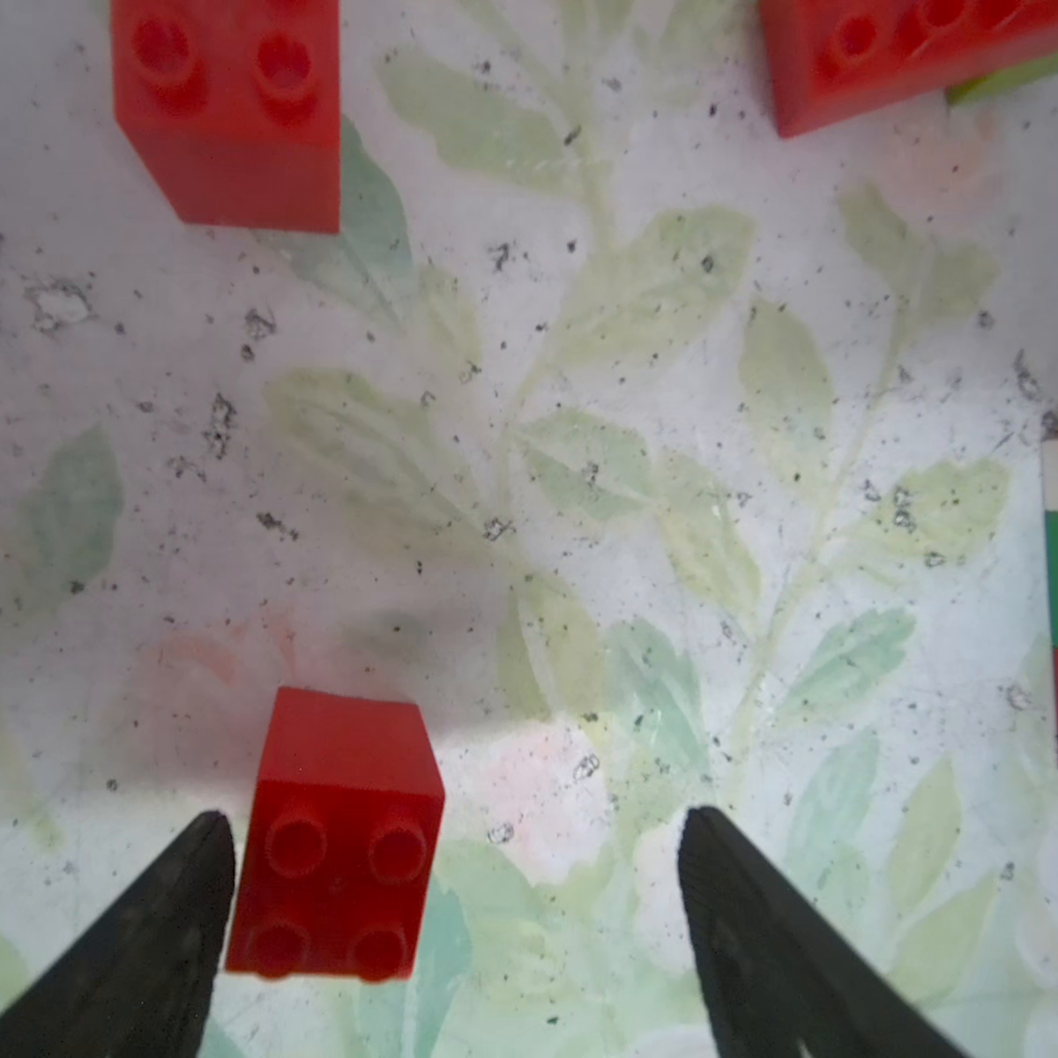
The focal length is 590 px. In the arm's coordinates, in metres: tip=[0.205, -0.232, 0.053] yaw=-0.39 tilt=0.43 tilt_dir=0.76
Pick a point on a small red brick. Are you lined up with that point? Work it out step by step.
Small red brick: at (339, 842)
Spot straight below the gripper: (430, 726)
Gap right in the image ≈ -0.020 m
Gap up in the image ≈ 0.001 m
Image right, in the arm's axes = (cos(yaw), sin(yaw)) = (cos(-0.39), sin(-0.39)) = (0.925, -0.380)
Image up, in the arm's axes = (-sin(yaw), cos(yaw)) = (0.380, 0.925)
Move = gap right · image right + gap up · image up = -0.020 · (0.925, -0.380) + 0.001 · (0.380, 0.925) = (-0.018, 0.009) m
Goal = tip + move = (0.205, -0.232) + (-0.018, 0.009) = (0.187, -0.223) m
Length of the move = √((-0.018)² + 0.009²) = 0.02012 m
Lined up (within 0.02 m)? 0.02012 ≥ 0.02, so no
